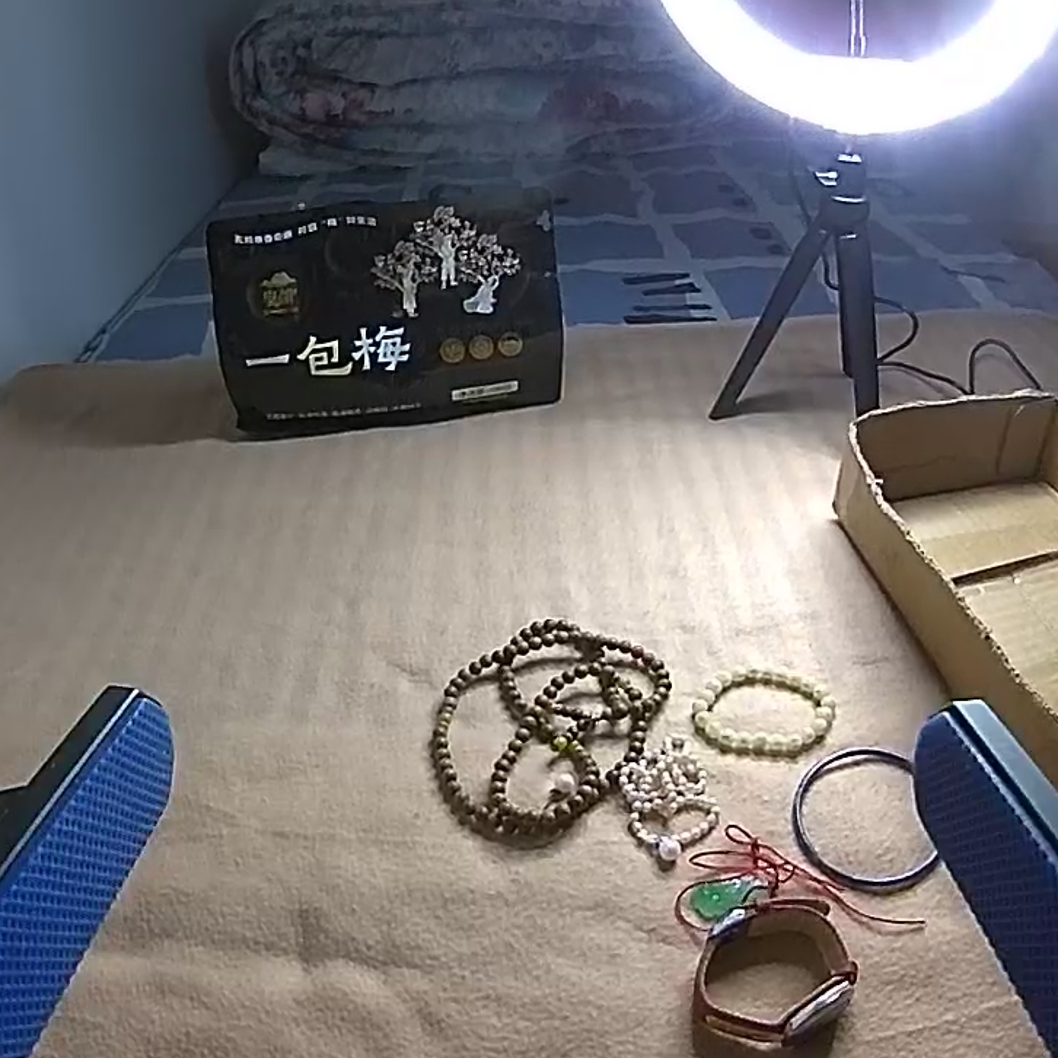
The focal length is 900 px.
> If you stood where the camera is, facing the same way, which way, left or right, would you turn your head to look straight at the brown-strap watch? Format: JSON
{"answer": "right"}
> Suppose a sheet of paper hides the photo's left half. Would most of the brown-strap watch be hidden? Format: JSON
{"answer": "no"}
